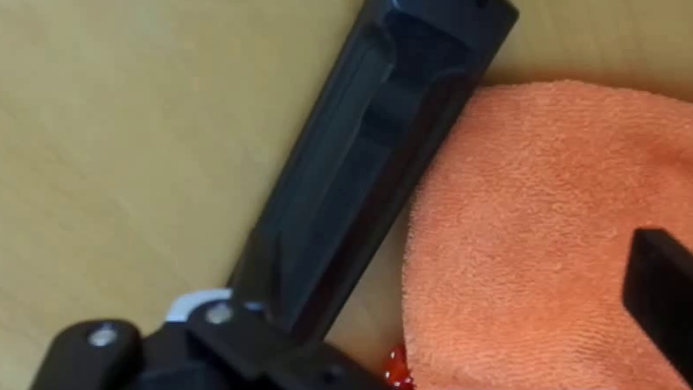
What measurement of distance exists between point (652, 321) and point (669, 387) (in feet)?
0.272

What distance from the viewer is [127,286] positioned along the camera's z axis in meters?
0.280

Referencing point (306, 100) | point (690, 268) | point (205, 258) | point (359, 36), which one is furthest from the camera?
point (205, 258)

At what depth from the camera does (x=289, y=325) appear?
10.70 inches

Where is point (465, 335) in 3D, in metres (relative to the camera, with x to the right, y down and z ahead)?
(0.044, 0.052, 0.240)

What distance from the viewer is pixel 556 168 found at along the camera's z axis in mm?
233

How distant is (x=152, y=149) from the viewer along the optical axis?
0.249 metres

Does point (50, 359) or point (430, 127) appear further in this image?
point (430, 127)

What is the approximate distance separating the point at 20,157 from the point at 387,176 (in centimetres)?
14.3

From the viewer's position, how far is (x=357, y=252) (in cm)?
25.6

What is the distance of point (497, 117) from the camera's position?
0.764ft

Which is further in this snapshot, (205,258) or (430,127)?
(205,258)

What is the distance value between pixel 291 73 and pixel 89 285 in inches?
5.19

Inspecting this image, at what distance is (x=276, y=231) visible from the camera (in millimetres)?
258

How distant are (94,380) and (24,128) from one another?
17.8 centimetres

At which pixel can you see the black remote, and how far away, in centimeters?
[367, 139], 23.0 centimeters

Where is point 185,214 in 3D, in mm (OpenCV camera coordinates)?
(-67, 8, 265)

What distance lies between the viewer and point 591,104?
0.226 m
